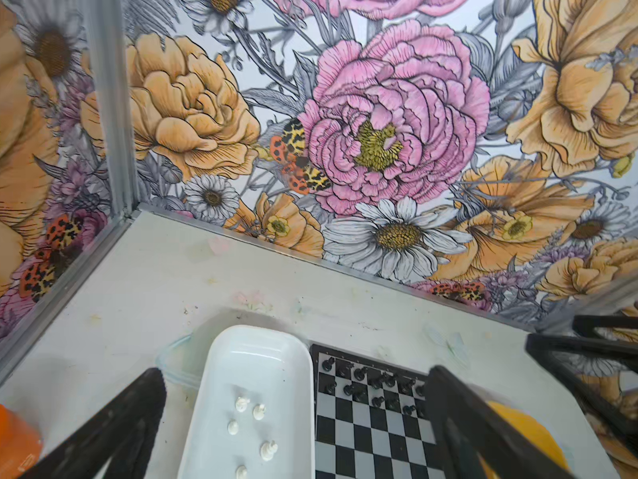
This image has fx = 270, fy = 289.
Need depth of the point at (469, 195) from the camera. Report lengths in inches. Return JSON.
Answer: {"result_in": 23.3}
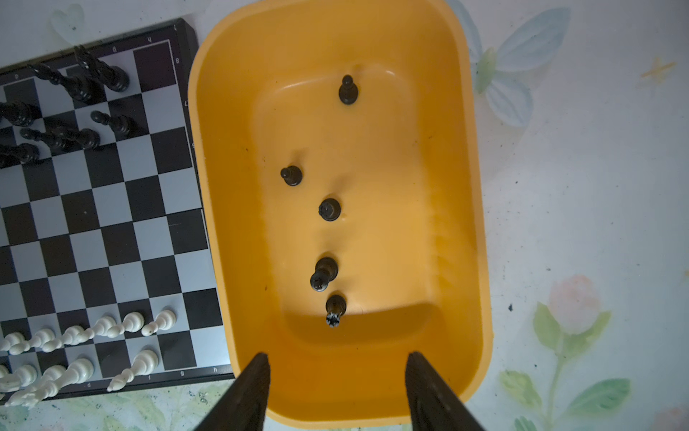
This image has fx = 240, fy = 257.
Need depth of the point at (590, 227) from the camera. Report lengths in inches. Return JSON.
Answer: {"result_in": 7.6}
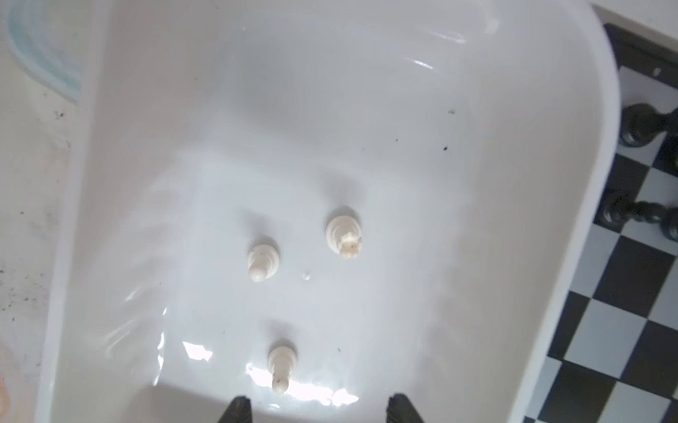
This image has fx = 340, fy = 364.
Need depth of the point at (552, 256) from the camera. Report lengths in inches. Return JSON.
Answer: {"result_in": 4.8}
